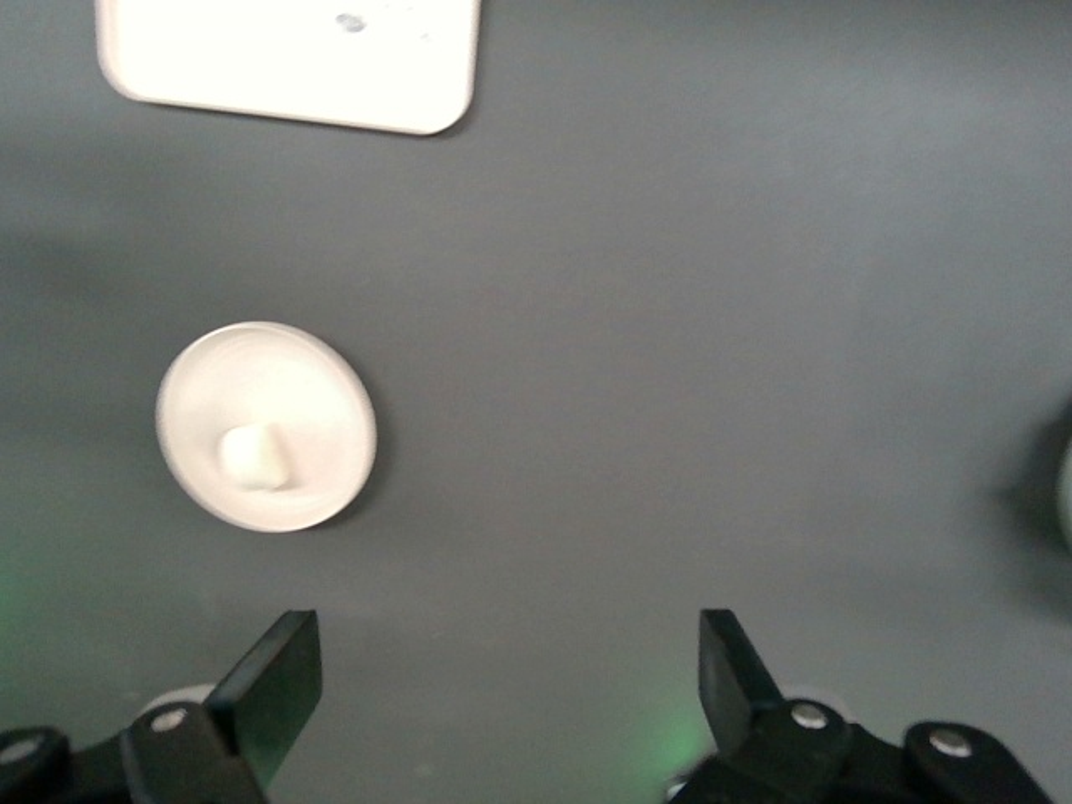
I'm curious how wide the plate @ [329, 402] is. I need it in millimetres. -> 207mm
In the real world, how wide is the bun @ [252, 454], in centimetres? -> 5.3cm
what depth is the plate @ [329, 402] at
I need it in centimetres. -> 59.7cm
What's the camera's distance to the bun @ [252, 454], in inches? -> 23.0in
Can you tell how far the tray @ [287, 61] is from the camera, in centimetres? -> 53.3cm
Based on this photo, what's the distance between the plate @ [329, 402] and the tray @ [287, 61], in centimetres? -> 29.1cm
